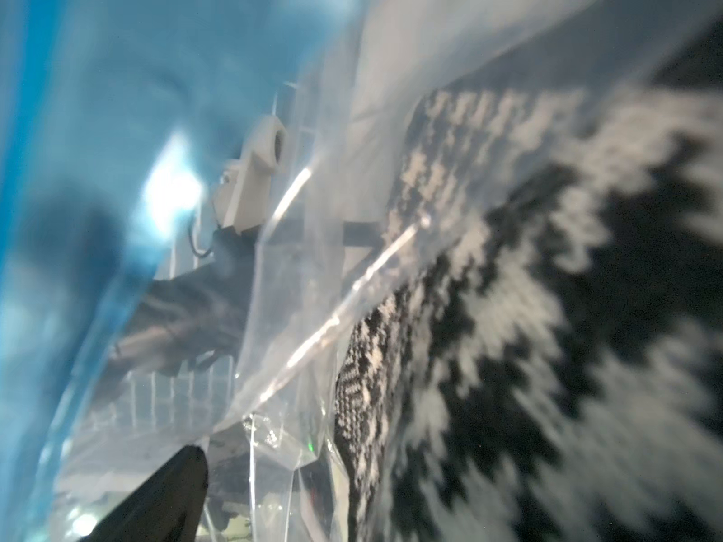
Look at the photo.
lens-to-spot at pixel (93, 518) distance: 216 mm.
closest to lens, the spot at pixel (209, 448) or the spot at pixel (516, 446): The spot at pixel (516, 446).
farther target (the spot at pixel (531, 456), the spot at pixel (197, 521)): The spot at pixel (197, 521).
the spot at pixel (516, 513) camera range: 48 mm.
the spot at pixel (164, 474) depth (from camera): 74 mm.
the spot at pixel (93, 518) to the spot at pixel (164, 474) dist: 246 mm.
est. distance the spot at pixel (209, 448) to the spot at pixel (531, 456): 257 mm.
